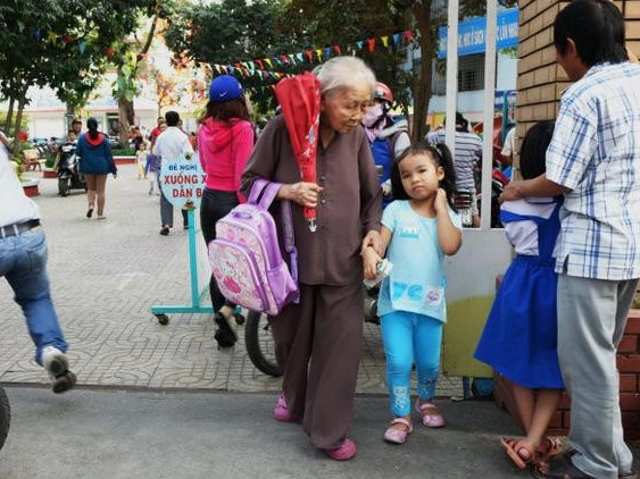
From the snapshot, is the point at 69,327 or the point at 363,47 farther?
the point at 363,47

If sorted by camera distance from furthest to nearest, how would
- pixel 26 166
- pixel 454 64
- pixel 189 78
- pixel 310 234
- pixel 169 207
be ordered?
pixel 189 78 → pixel 26 166 → pixel 169 207 → pixel 454 64 → pixel 310 234

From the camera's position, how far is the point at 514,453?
3.09 metres

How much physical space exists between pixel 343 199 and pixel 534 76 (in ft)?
4.07

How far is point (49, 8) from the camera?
12421 mm

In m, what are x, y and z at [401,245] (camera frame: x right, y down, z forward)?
(0.40, 0.03, 3.45)

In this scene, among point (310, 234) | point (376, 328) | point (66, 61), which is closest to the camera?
point (310, 234)

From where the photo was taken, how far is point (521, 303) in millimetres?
3040

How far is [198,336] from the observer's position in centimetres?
532

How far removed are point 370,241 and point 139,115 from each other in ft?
246

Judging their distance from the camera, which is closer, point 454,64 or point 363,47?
point 454,64

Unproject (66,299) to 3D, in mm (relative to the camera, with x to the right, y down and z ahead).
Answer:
(-2383, 561, 6559)

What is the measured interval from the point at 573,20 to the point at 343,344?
1661mm

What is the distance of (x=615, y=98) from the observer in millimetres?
2623

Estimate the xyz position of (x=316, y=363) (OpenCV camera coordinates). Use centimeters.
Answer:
(-2, 59, 333)

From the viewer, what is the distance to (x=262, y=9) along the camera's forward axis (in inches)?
1186

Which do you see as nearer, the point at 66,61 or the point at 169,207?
the point at 169,207

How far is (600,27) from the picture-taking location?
2.65 m

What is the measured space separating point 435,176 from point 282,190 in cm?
78

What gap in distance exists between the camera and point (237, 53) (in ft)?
97.3

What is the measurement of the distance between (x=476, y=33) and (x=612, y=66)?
580 cm

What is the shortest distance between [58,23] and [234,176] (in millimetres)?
10245

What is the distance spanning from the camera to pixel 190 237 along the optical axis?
5896 mm
